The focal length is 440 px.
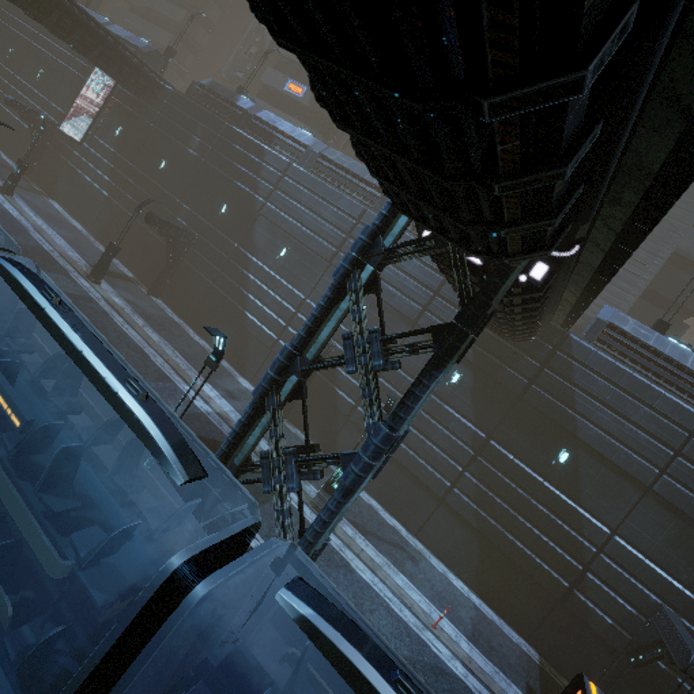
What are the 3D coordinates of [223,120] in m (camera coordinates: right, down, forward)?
(-8.06, -14.97, 27.84)

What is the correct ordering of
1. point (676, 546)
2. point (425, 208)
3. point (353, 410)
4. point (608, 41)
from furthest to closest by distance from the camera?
point (353, 410), point (676, 546), point (425, 208), point (608, 41)

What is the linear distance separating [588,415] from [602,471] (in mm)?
2356

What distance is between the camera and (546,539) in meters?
19.1

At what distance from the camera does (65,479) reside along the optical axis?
22.3 feet

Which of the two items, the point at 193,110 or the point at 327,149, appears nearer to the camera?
the point at 327,149

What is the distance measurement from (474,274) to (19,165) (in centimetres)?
3125

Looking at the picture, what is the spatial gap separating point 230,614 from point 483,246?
687 centimetres

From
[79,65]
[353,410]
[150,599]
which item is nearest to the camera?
[150,599]

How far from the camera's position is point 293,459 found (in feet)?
29.4

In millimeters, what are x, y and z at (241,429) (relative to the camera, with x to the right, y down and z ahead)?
(-2224, 1708, 9460)

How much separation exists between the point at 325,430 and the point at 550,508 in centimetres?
1111

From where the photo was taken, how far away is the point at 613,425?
60.3ft

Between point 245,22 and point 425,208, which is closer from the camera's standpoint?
point 425,208

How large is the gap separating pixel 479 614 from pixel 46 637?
17.4 meters

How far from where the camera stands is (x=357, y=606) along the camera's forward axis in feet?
47.9

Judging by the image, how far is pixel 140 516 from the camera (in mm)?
7339

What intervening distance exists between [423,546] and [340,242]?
1588 cm

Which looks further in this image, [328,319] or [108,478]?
[328,319]

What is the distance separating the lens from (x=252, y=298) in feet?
84.4

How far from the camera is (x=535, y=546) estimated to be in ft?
63.0

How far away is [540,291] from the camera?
30.2 feet

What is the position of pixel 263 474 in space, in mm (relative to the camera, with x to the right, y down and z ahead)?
(-1694, 2559, 9155)
